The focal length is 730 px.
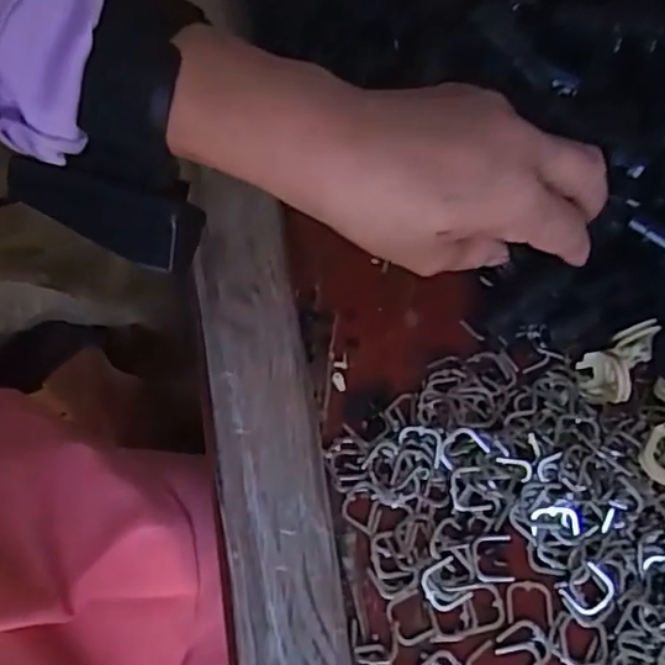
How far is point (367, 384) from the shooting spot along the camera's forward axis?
325mm

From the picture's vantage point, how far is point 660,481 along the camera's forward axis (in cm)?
30.9

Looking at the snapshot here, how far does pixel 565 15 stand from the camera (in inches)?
15.48

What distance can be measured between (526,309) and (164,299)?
1.212 ft

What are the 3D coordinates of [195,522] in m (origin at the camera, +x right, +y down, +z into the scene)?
(-0.074, 0.102, 0.387)

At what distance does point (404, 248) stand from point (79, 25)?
0.128 m

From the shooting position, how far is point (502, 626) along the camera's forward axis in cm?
28.8

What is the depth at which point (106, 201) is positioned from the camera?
267mm

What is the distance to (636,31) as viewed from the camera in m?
0.376

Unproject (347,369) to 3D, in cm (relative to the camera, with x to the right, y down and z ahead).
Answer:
(0.6, 1.7, 32.5)

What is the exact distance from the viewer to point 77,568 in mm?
355

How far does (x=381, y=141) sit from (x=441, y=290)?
0.379ft

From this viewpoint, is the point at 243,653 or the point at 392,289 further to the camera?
the point at 392,289

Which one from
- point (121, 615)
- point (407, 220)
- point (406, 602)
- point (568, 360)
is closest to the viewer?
point (407, 220)

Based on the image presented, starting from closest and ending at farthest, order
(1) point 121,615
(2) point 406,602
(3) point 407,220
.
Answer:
(3) point 407,220 → (2) point 406,602 → (1) point 121,615

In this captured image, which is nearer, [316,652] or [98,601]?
[316,652]

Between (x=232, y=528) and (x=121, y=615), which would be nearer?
(x=232, y=528)

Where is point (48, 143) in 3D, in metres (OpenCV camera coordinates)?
(-0.093, -0.062, 0.239)

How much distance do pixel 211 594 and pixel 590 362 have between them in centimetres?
23.3

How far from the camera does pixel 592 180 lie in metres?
0.287

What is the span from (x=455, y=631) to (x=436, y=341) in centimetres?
12.6

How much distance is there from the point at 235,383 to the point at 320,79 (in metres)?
0.123

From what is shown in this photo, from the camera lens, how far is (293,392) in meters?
0.302
